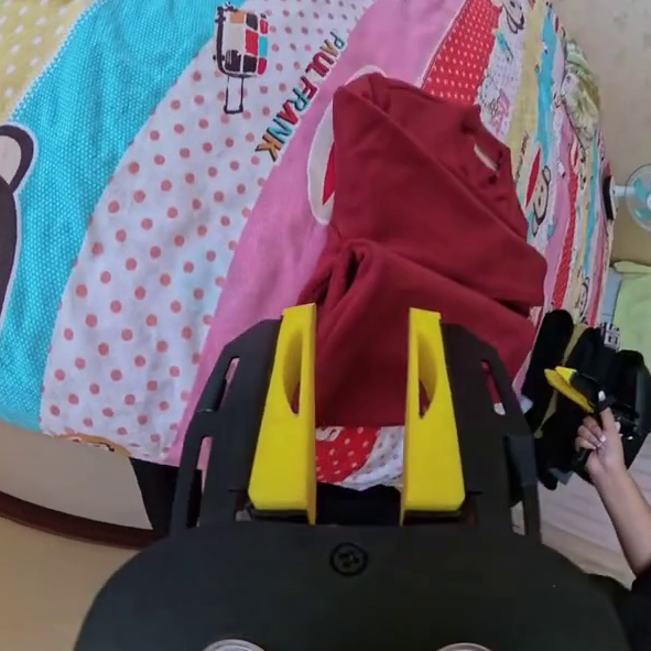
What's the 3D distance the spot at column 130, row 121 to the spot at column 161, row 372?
~18.5 centimeters.

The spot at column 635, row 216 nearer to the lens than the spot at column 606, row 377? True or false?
False.

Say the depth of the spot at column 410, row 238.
~30.2 centimeters.

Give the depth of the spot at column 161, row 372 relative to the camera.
~21.4 centimeters.

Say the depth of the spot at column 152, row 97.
~17.6 centimeters.

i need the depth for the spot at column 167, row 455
~24.1 centimeters.

